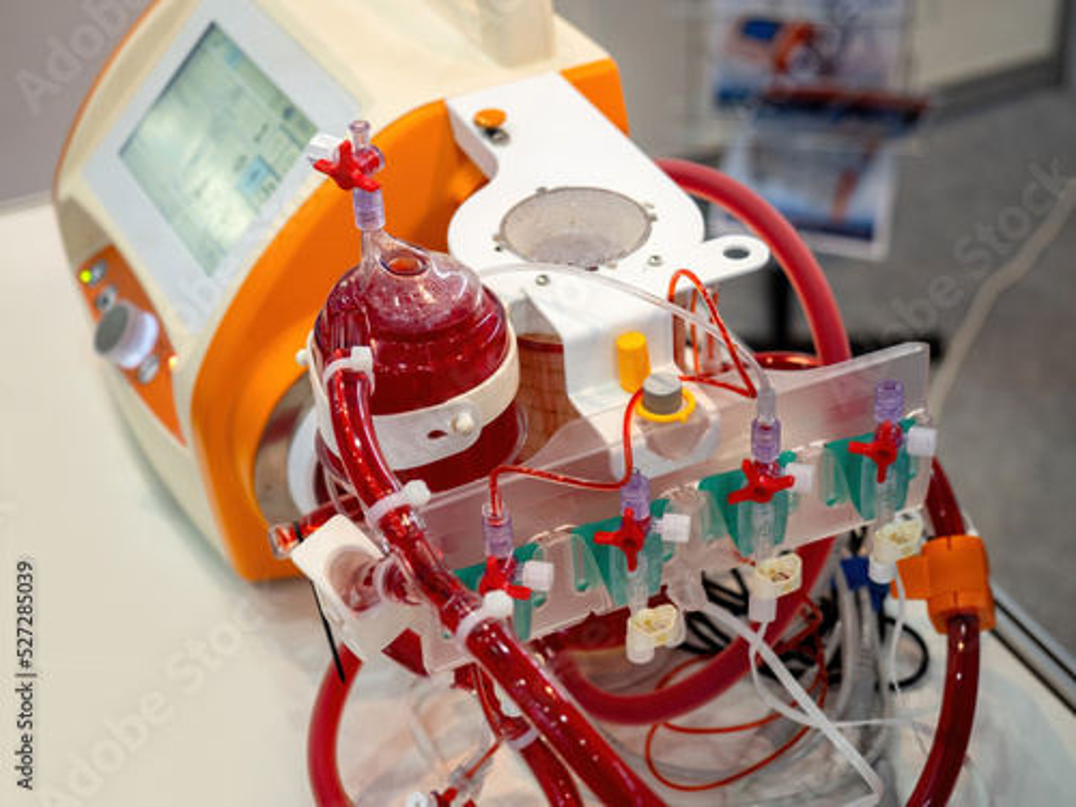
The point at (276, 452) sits 1.07 m from the camera.
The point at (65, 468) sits 1.23 m from the camera.
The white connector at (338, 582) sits 0.89 m from the camera.
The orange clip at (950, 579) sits 0.97 m from the camera.
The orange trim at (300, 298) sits 1.06 m from the camera.
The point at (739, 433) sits 0.93 m from the camera.
